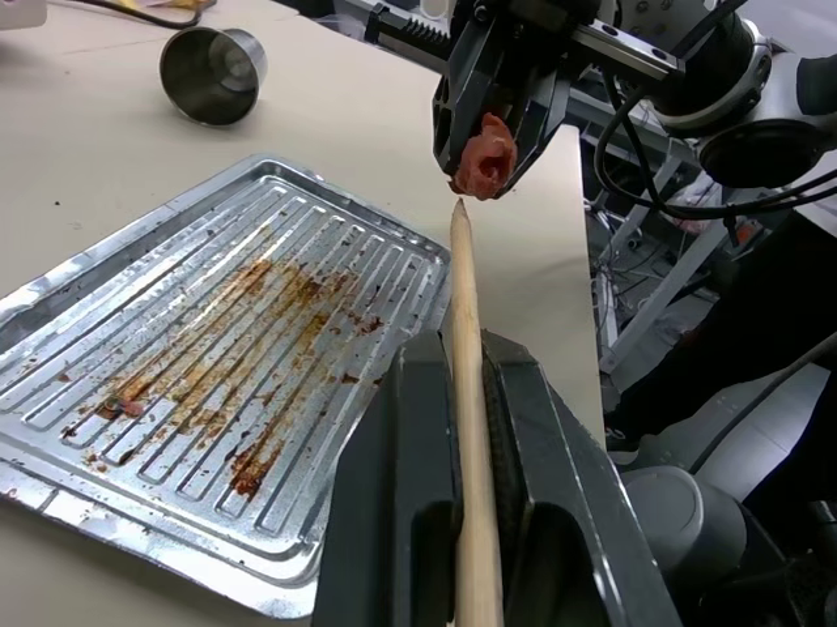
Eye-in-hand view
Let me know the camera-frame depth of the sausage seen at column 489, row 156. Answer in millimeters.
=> 143 mm.
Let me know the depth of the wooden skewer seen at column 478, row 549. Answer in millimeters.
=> 60 mm.
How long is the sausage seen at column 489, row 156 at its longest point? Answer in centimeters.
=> 2.2 cm.
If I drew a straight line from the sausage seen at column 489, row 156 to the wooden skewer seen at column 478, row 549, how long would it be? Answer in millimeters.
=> 111 mm.
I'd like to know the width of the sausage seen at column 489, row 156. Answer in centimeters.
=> 1.4 cm.
